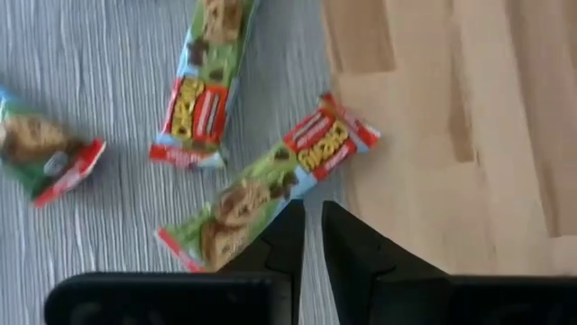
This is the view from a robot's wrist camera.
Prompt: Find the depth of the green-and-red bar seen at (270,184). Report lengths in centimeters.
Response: 15.2 cm

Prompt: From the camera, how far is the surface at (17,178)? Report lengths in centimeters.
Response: 14.0 cm

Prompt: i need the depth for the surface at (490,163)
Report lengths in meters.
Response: 0.190 m

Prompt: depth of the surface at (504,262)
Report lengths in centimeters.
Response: 18.5 cm

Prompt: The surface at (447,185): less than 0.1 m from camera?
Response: Nope

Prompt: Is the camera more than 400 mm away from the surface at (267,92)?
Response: Nope

